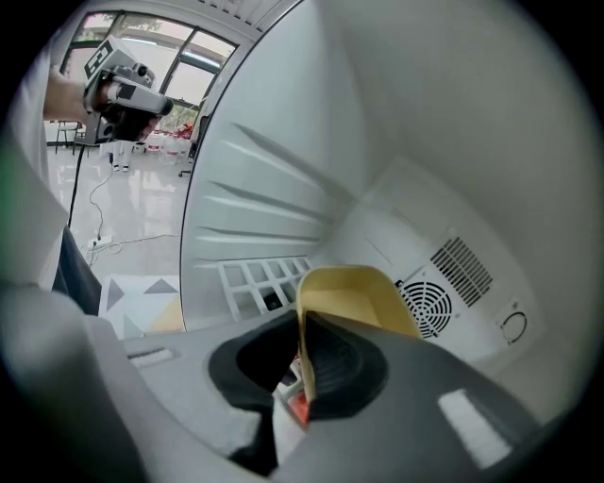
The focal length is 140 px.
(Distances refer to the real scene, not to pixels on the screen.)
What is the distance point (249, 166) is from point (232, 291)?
0.116 meters

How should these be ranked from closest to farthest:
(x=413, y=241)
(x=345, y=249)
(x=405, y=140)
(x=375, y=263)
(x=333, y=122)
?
(x=333, y=122) → (x=405, y=140) → (x=413, y=241) → (x=375, y=263) → (x=345, y=249)

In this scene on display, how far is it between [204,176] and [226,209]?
0.033 metres

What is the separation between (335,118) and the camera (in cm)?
9.2

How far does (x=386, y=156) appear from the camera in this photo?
15.8 centimetres

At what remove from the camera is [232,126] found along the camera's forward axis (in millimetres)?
66

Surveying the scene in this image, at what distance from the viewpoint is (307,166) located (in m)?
0.116

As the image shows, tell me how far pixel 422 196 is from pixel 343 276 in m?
0.149

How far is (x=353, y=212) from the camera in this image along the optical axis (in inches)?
8.37

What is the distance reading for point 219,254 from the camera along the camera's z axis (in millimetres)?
135

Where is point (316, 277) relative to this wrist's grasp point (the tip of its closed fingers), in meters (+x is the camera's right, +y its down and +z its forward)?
(0.020, -0.016, 0.028)

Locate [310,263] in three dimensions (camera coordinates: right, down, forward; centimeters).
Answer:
(1.3, 4.3, 24.7)

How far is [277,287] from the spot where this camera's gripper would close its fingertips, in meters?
0.067

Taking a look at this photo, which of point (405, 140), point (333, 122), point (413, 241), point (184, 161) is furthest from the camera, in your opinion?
point (184, 161)

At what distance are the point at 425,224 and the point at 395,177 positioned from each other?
75 mm

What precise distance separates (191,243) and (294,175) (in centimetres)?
11.1

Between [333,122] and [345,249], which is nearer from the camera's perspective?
[333,122]

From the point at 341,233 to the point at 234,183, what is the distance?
0.576 feet

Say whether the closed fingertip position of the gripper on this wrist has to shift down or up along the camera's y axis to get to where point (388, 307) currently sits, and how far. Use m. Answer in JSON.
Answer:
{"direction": "down", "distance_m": 0.023}

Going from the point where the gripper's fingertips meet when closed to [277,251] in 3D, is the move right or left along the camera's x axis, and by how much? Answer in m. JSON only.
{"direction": "left", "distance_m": 0.027}

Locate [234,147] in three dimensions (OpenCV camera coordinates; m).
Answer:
(-0.043, -0.058, 0.076)

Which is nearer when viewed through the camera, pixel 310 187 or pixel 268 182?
pixel 268 182

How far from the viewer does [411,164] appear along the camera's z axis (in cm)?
15.4

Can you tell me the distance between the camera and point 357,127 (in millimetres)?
107

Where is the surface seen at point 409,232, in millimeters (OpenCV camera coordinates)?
(140, -9, 164)

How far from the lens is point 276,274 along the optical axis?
18.9 centimetres

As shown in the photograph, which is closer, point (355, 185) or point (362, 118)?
point (362, 118)
